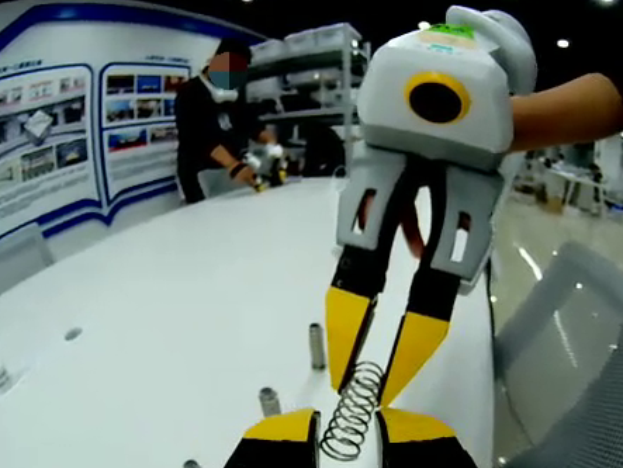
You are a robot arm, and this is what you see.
I want to know how far the surface at [542, 322] is from the camera. Report lengths in meters. The camera is separated from the surface at [542, 322] by 0.25 meters.
Out of the surface at [297, 79] and the surface at [229, 152], which is closer in? Measured from the camera, the closer of the surface at [297, 79] and the surface at [229, 152] is the surface at [229, 152].
How long would a straight line from the surface at [339, 49] to the surface at [229, 152] be? Report lengths in meters. Measured in 3D, the distance from the surface at [339, 49] to the surface at [229, 152] is 1.40 meters.
Please give distance of the surface at [155, 61] from the surface at [297, 79]. Report lengths in meters. Measured point to point, the surface at [155, 61] and the surface at [297, 79] are 1.76 meters apart.
Which is at a greater distance from the camera, the surface at [339, 49] or the surface at [578, 259]? Of the surface at [339, 49] and the surface at [578, 259], the one sitting further away is the surface at [339, 49].
Distance of the surface at [113, 160] from the lens? Report lengths in meters. The surface at [113, 160] is at a depth of 1.90 meters.
What's the range from the camera to the surface at [155, 61]? Report lengths in meters. From the viewpoint of this photo, the surface at [155, 61] is 2.02 meters away.
